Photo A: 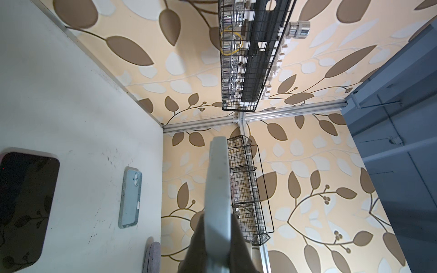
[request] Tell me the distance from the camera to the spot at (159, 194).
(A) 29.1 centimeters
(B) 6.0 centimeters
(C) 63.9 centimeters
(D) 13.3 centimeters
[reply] (C)
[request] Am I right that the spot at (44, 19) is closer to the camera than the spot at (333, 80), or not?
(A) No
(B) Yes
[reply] (B)
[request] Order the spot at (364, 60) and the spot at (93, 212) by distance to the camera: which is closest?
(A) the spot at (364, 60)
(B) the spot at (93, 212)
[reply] (B)
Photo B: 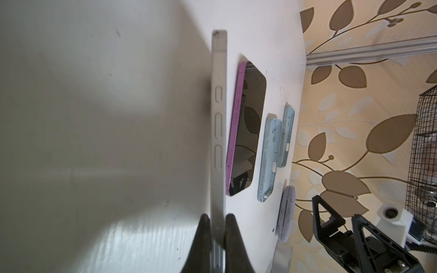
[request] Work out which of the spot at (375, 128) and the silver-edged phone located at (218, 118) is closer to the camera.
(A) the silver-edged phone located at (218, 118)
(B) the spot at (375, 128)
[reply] (A)
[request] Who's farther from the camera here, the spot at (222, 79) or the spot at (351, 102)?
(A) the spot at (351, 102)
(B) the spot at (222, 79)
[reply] (A)
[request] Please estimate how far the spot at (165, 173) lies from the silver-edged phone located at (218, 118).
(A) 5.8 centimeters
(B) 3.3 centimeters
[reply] (A)
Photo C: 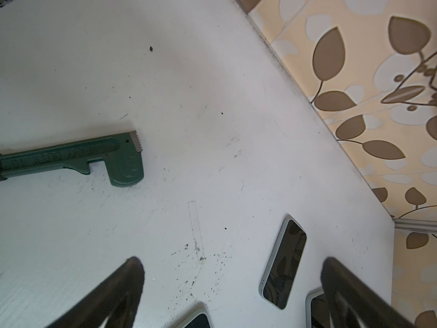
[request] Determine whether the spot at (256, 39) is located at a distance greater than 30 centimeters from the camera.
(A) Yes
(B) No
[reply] (A)
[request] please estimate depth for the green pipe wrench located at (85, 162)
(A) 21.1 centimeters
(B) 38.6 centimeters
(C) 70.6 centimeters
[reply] (A)
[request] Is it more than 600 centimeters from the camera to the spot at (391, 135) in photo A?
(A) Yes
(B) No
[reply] (B)
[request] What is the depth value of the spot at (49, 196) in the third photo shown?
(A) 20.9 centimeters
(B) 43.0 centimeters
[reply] (A)
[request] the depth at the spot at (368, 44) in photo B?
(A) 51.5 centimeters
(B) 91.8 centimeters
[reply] (A)
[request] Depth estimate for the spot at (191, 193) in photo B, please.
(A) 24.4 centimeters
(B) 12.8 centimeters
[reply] (B)
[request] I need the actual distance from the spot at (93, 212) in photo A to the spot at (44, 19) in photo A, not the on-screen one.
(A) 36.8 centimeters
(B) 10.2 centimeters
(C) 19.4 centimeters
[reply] (A)
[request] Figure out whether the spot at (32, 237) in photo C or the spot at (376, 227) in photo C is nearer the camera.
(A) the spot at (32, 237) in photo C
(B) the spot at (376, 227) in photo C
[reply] (A)
